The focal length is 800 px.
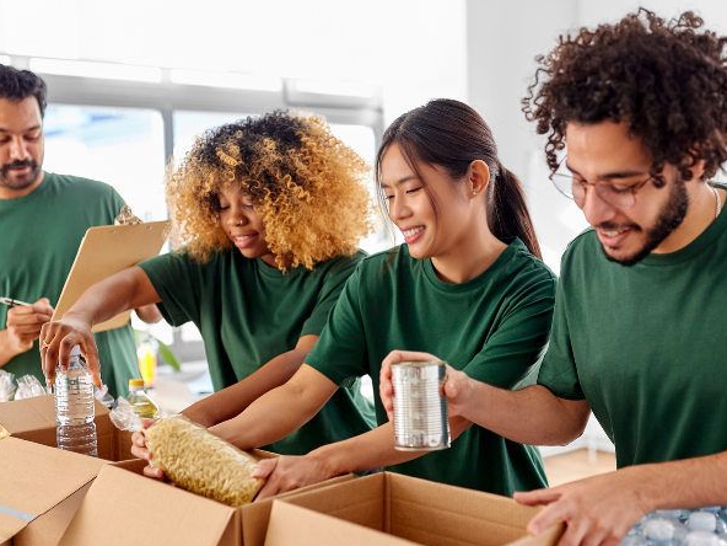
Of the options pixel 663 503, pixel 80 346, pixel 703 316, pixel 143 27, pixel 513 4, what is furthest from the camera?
pixel 513 4

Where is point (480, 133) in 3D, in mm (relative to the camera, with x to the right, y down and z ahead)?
(232, -276, 1595)

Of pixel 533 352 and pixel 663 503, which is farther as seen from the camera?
pixel 533 352

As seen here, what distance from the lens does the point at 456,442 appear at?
1600mm

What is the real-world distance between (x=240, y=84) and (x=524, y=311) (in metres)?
3.39

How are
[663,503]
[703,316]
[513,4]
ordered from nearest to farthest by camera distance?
[663,503]
[703,316]
[513,4]

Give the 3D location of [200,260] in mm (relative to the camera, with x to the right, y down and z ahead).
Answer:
(-417, -33, 2041)

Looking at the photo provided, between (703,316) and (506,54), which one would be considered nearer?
(703,316)

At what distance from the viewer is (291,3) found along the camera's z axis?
4422mm

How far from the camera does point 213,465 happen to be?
120cm

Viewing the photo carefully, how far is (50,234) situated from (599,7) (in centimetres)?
370

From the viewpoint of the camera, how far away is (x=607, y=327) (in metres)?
1.32

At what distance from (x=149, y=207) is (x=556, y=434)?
3364 millimetres

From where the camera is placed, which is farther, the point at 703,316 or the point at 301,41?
the point at 301,41

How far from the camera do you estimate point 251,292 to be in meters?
1.98

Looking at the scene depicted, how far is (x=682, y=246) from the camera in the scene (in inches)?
48.4

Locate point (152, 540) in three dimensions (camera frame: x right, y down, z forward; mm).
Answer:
(-282, 358, 1065)

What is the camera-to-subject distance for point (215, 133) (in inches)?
79.0

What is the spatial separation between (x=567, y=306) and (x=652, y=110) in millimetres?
413

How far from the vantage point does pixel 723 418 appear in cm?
121

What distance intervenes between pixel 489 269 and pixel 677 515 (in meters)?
0.64

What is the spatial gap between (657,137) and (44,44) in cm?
332

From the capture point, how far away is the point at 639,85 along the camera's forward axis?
1.11 m
